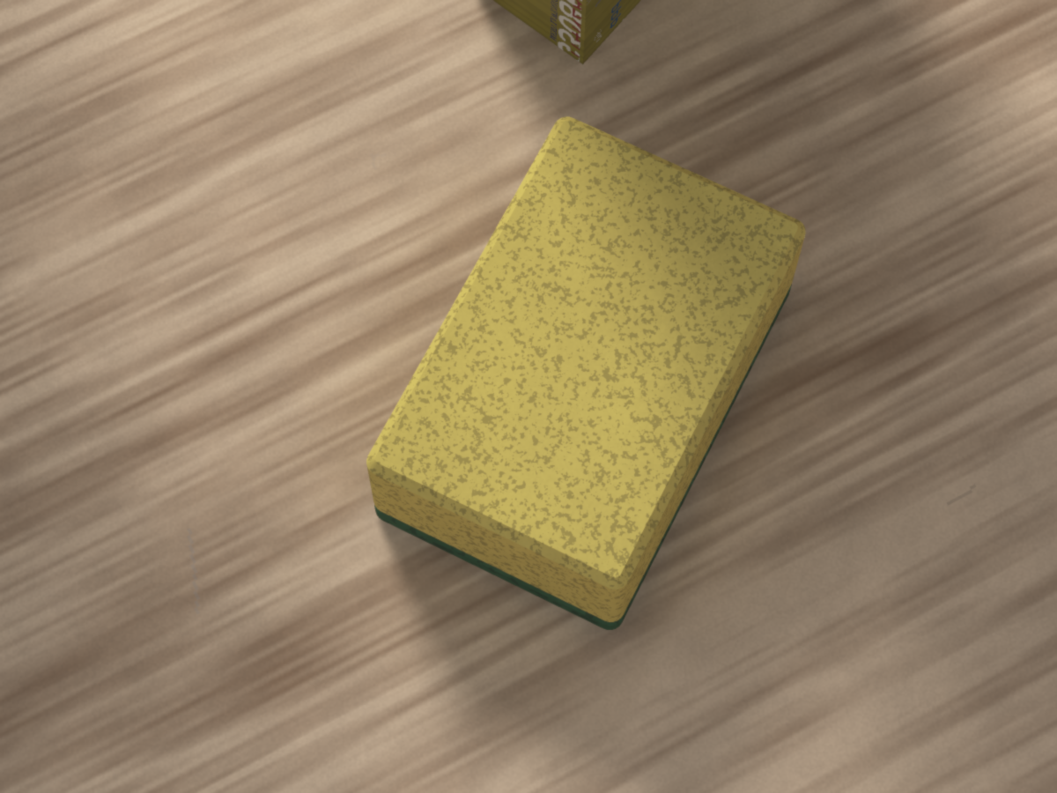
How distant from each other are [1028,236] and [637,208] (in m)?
0.104

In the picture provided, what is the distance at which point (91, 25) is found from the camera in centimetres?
59.0

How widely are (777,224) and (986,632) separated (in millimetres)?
104

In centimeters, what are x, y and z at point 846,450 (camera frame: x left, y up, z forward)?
(-7.4, -1.3, 55.0)

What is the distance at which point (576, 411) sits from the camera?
1.690ft

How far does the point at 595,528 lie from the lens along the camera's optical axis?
50.6 centimetres

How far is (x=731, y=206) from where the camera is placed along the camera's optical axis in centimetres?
53.3

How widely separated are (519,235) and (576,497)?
6.3cm

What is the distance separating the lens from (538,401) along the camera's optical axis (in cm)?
51.6

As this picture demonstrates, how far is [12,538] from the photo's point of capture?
54.2cm

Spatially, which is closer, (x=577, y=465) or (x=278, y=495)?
(x=577, y=465)

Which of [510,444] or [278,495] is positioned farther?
[278,495]

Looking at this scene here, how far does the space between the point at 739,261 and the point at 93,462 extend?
0.157 metres

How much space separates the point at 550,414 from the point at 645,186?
0.059 metres

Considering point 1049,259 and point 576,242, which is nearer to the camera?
point 576,242

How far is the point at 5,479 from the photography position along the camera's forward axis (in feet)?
1.795

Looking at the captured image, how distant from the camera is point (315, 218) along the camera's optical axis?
57.1 centimetres

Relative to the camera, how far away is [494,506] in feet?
1.664

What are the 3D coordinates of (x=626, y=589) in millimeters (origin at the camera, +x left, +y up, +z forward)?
(-21, -42, 509)

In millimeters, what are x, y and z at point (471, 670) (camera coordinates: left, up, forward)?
(13, -62, 531)

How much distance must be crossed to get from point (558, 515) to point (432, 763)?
0.213ft
